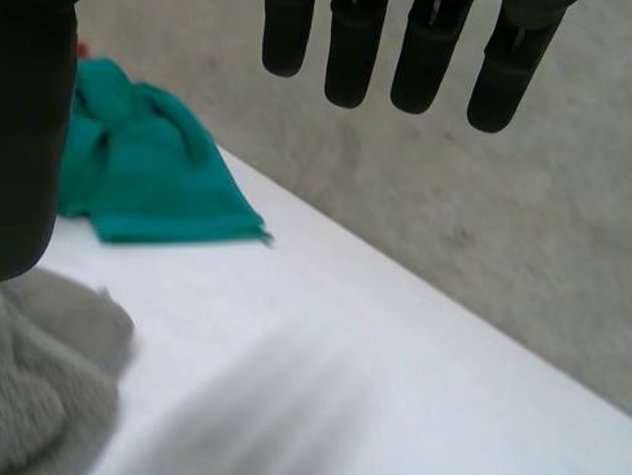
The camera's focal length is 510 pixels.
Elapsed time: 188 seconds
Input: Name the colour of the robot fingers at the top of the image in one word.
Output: Black
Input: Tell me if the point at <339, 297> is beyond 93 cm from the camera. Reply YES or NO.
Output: NO
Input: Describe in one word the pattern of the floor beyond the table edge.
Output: Mottled
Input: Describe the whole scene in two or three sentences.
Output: A white tabletop holds a crumpled teal-green cloth and a fuzzy grey cloth on the left side. Black robot fingers reach in from the top and left edges, and a grey-beige floor is visible beyond the table. A soft shadow falls across the lower part of the tabletop.
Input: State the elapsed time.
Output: The elapsed time is 188 seconds.
